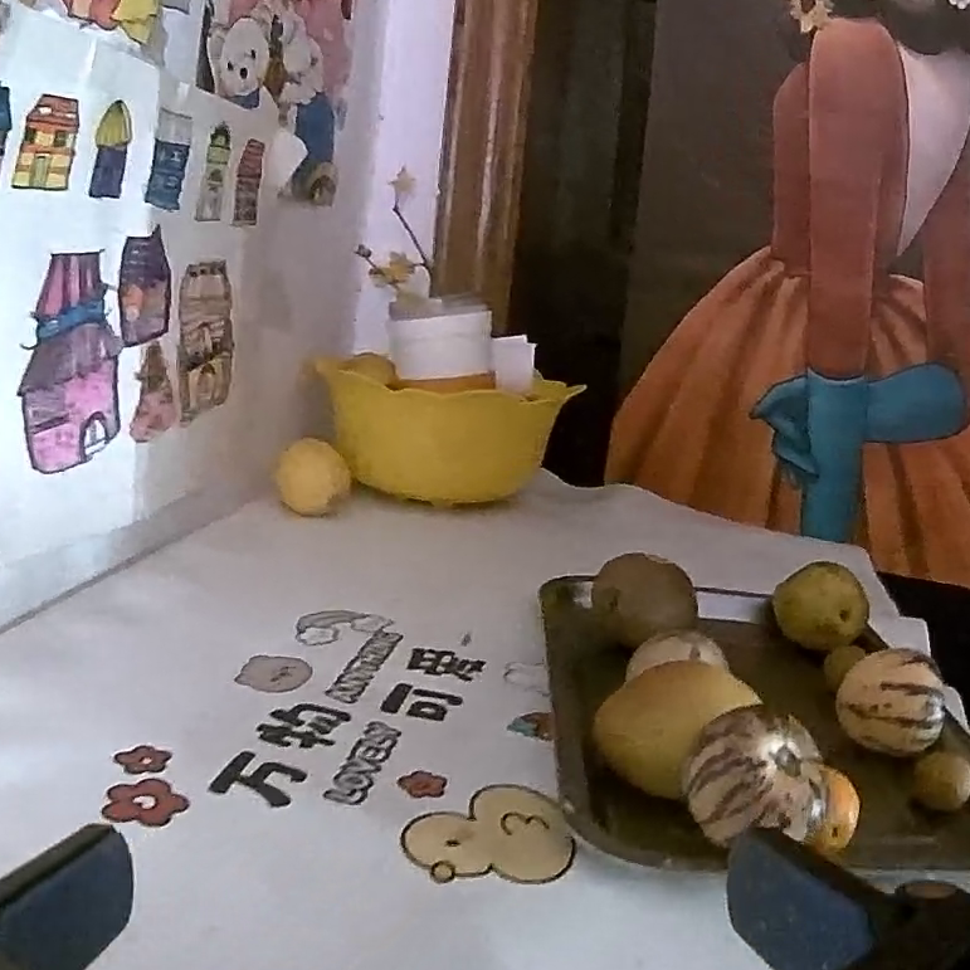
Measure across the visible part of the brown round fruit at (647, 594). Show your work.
Actual size: about 5.5 cm
Endpoints: (594, 612), (690, 581)
Apparent size = sqrt((690 - 594)^2 + (612 - 581)^2) = 101 px
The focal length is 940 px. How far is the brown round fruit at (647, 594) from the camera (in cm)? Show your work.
Depth = focal length * actual size / apparent size = 940 * 5.5 / 101 = 51.2 cm
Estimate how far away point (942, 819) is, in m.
0.343
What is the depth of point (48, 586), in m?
0.462
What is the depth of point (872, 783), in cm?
37.4
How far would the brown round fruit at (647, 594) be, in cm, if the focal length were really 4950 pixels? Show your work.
Depth = focal length * actual size / apparent size = 4950 * 5.5 / 101 = 269.6 cm
